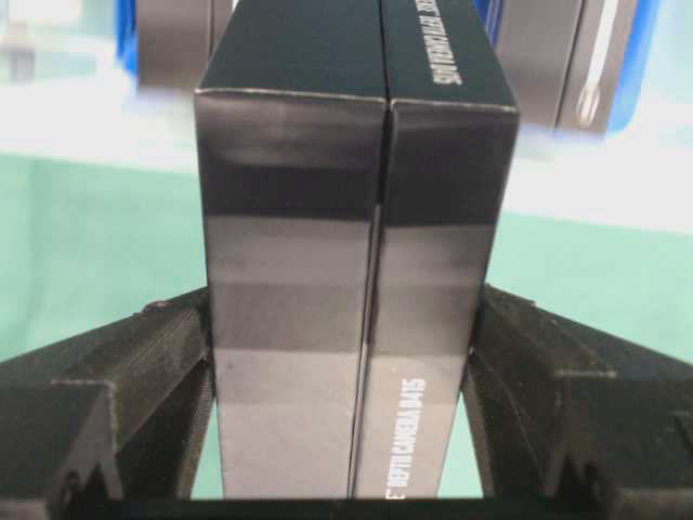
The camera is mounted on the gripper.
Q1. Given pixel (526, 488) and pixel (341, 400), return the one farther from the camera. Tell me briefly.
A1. Farther: pixel (341, 400)

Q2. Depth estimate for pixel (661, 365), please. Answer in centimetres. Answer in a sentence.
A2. It's about 9.8 cm away.

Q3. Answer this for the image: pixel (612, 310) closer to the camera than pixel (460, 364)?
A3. no

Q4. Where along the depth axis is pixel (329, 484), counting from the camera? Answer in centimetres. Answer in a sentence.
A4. It's roughly 16.0 cm from the lens.

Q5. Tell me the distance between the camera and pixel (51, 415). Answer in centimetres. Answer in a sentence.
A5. It's roughly 8.6 cm from the lens.

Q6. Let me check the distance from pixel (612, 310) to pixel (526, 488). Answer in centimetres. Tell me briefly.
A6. About 34.7 cm.

